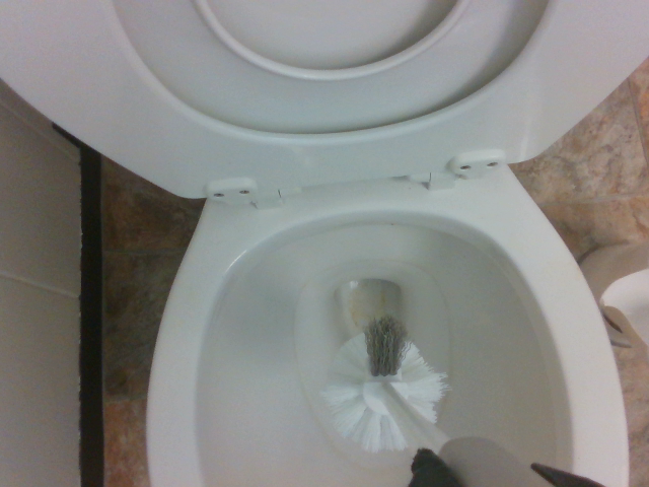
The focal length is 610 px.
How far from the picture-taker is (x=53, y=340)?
74.1cm

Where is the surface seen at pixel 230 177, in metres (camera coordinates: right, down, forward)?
(-0.071, -0.045, 0.456)

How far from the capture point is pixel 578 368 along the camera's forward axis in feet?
1.511

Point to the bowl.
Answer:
(254,365)

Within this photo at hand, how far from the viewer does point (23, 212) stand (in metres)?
0.712

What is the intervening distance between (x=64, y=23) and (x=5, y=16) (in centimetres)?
2.6

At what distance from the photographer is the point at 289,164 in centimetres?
44.8

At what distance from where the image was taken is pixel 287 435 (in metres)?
0.602

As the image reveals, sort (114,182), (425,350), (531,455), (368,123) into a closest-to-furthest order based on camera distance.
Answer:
(368,123), (531,455), (425,350), (114,182)

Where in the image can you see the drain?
(366, 301)

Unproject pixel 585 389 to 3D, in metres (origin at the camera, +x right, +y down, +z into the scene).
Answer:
(0.190, 0.112, 0.456)

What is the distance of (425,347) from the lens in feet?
2.215

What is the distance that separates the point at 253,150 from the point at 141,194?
1.823 feet

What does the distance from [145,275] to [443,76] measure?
2.100ft

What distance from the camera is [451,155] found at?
1.486ft

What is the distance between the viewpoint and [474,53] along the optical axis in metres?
0.367

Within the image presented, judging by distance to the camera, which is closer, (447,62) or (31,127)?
(447,62)

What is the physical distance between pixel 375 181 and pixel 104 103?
0.233 m

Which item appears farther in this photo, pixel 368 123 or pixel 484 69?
pixel 368 123
